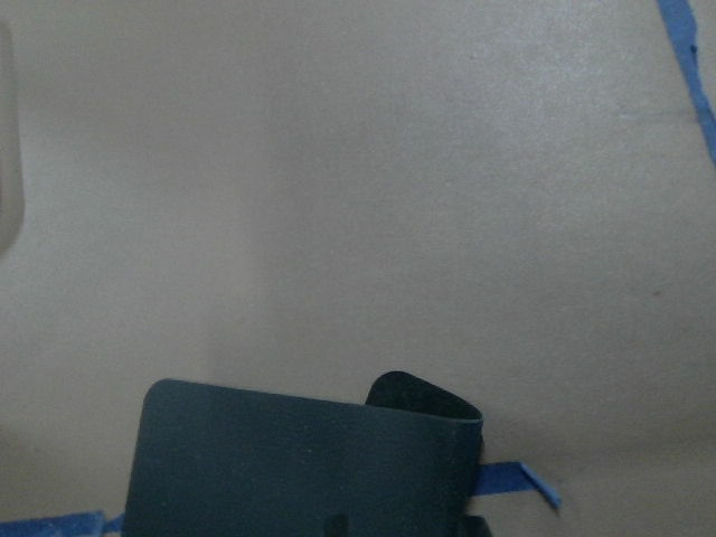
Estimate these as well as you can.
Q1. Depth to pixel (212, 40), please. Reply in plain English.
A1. From the lens, pixel (212, 40) is about 10.3 inches away.

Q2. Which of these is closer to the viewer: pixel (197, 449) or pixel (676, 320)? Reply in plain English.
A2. Between pixel (197, 449) and pixel (676, 320), the lens is nearest to pixel (676, 320).

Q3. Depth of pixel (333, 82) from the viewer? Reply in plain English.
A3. The camera sees pixel (333, 82) at a depth of 9.2 inches.

